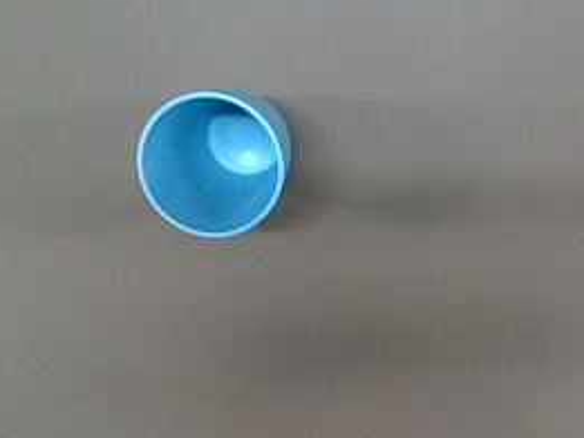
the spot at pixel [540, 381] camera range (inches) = 23.4
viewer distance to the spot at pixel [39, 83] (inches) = 23.0
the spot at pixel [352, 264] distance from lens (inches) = 23.2
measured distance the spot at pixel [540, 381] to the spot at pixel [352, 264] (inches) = 6.2
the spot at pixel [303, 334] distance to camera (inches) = 23.9
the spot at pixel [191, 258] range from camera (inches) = 23.8
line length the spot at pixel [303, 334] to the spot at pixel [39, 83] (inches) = 9.4
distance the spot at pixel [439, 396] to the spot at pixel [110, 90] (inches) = 12.0
